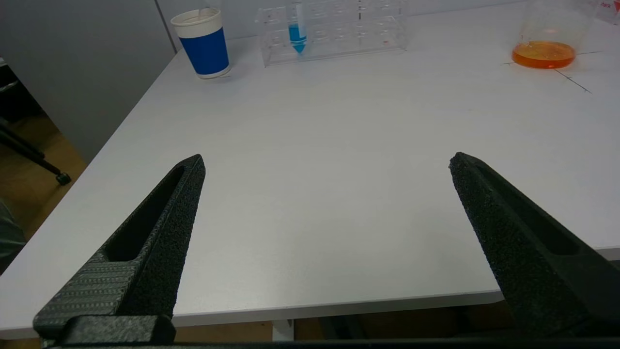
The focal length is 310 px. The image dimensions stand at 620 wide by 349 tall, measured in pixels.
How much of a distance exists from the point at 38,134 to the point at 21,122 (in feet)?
0.981

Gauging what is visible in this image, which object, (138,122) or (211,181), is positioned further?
(138,122)

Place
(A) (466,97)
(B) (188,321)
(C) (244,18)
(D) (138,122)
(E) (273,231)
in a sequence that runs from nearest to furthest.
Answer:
(B) (188,321)
(E) (273,231)
(A) (466,97)
(D) (138,122)
(C) (244,18)

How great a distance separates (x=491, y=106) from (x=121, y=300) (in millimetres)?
398

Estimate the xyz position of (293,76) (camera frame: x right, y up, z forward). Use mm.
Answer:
(-20, 148, 483)

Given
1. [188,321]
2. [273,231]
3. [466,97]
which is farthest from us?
[466,97]

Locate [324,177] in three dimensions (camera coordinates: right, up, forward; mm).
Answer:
(18, -5, 308)

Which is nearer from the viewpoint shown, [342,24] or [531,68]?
[531,68]

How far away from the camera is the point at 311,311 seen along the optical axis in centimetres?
22.2

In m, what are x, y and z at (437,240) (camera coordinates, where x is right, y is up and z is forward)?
(0.101, -0.053, 0.241)

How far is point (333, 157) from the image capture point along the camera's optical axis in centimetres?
32.7

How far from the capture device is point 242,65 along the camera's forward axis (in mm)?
544

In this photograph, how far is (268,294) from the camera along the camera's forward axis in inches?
8.98

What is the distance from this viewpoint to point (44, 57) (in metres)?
0.764

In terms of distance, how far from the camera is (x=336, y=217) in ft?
0.886

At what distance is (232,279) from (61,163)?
2014 millimetres

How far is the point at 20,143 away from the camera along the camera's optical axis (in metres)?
1.600

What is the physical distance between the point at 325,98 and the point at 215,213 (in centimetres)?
21.7

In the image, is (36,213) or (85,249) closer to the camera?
(85,249)

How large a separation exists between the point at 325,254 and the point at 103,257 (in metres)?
0.187

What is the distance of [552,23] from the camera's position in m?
0.386

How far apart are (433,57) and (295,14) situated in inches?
8.91

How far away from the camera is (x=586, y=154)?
28.3 centimetres
